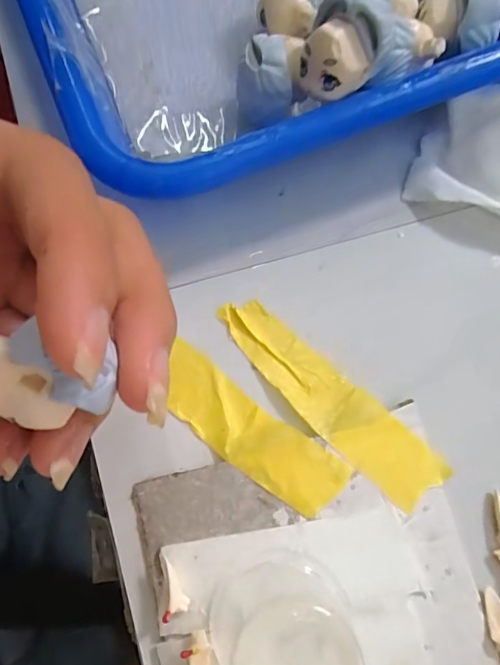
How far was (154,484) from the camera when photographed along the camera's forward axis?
0.136 meters

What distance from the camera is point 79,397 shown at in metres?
0.085

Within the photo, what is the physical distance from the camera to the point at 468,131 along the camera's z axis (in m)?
0.171

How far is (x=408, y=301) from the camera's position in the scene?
165mm

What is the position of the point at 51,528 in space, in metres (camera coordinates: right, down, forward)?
(-0.108, 0.108, 0.241)

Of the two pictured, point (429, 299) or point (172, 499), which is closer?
point (172, 499)

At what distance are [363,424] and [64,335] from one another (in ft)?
0.325

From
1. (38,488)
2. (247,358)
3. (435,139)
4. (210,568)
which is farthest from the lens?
(38,488)

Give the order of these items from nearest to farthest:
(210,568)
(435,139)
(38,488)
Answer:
(210,568) < (435,139) < (38,488)

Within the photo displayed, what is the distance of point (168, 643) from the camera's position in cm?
12.2

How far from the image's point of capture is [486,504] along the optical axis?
14.3 cm

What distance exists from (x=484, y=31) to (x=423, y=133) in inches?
1.25

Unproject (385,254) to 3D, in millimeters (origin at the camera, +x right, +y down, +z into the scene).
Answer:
(46, -26, 168)

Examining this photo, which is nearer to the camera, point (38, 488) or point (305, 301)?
point (305, 301)

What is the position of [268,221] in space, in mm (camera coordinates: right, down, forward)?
(6, -38, 166)

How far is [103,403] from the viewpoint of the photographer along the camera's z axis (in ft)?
0.298

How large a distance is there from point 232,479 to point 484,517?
7.7 cm

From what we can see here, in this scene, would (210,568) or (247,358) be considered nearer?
(210,568)

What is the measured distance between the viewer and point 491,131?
17.0 centimetres

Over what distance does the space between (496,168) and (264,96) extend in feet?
0.275

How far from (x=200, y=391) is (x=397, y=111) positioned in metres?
0.105

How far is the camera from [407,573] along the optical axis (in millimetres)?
130

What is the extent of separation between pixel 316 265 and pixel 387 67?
63mm
